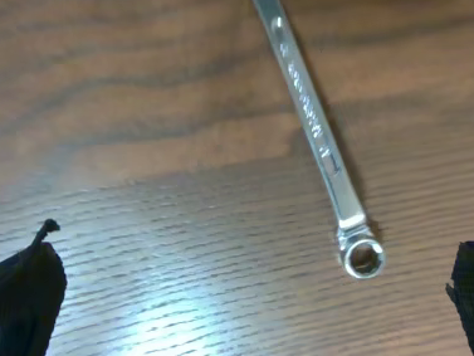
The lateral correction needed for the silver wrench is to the right.
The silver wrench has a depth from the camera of 7 in.
